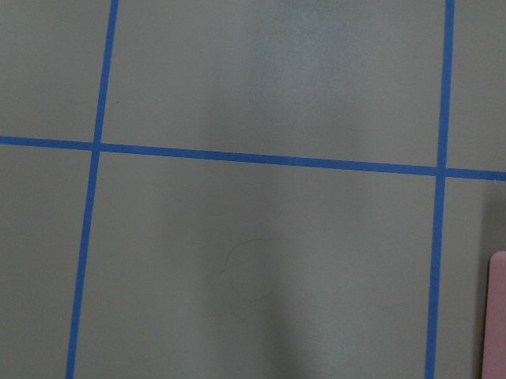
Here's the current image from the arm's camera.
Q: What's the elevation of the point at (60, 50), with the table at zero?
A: ~0.0 inches.
